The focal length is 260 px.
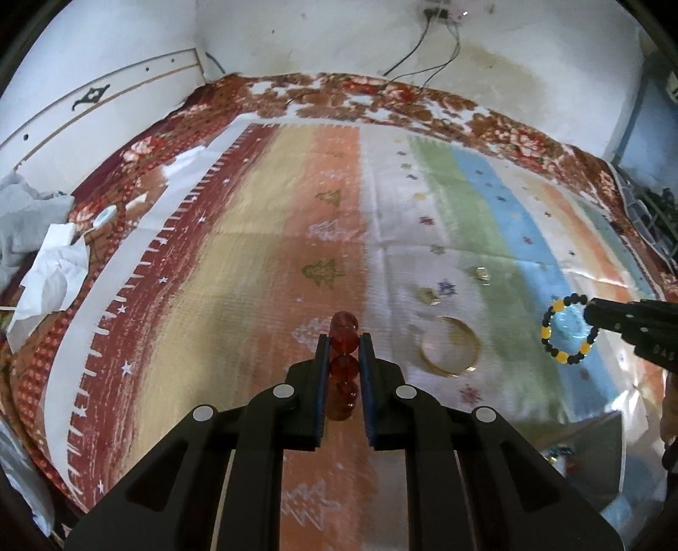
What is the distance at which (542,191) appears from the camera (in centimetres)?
53.0

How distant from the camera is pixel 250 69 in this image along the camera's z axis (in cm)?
77.5

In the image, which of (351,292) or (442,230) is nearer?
(351,292)

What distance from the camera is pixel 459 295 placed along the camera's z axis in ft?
0.869

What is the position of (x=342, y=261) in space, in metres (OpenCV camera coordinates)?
(-0.002, -0.019, 0.274)

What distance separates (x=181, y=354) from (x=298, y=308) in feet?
0.372

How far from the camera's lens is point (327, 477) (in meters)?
0.139

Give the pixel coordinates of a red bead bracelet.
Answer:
[343,365]

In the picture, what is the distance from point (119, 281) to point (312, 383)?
0.274 metres

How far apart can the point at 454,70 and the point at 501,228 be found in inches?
33.69

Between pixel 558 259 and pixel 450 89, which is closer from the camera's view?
pixel 558 259

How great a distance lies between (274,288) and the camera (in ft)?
0.791

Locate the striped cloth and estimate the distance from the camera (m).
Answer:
(271, 237), 0.286 m

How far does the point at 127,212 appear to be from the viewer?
0.282 meters

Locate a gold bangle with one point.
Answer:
(451, 346)

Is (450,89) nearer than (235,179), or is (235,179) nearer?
(235,179)

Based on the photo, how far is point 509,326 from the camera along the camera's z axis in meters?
0.246

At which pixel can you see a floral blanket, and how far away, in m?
(382,91), 0.776 m

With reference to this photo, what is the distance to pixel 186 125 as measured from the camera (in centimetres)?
50.5

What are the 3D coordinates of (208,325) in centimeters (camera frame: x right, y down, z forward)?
(-11.8, 4.0, 20.3)

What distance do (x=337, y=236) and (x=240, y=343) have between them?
16.4 cm
